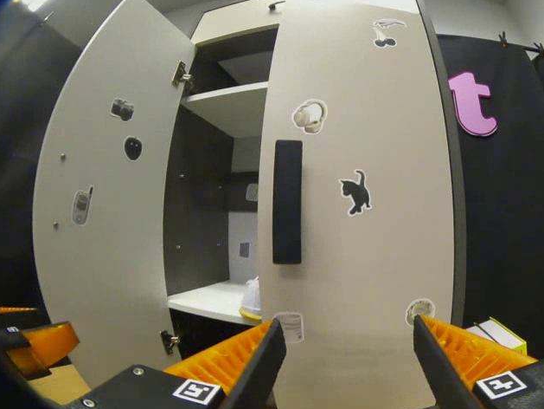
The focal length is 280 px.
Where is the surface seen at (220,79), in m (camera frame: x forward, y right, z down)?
(0.666, -0.155, -0.369)

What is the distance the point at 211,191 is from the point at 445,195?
539mm

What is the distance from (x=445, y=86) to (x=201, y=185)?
1.838ft

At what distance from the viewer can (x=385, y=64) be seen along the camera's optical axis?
0.357 meters

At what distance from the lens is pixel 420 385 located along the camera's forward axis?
10.81 inches

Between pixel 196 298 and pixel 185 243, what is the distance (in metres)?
0.137

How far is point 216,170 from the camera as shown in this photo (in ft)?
2.338

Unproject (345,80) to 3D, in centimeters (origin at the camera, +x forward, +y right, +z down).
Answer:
(37.3, 10.3, -21.6)

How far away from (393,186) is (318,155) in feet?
0.367

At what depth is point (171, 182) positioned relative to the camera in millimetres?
547

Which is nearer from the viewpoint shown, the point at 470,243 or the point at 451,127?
the point at 451,127

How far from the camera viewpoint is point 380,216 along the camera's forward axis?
1.074ft

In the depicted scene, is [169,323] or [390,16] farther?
[169,323]

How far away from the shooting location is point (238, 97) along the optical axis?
53.2 cm

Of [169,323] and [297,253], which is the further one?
[169,323]

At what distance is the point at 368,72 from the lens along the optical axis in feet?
1.194

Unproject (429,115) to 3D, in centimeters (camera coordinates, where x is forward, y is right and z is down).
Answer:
(32.4, 21.6, -14.4)

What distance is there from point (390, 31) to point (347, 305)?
0.509 meters

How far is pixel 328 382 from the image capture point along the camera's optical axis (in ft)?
1.049

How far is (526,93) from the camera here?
23.45 inches

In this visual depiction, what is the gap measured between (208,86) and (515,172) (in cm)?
93.6

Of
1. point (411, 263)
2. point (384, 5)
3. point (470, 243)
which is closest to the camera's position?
point (411, 263)

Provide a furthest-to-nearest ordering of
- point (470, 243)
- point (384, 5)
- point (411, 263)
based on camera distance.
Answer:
1. point (470, 243)
2. point (384, 5)
3. point (411, 263)
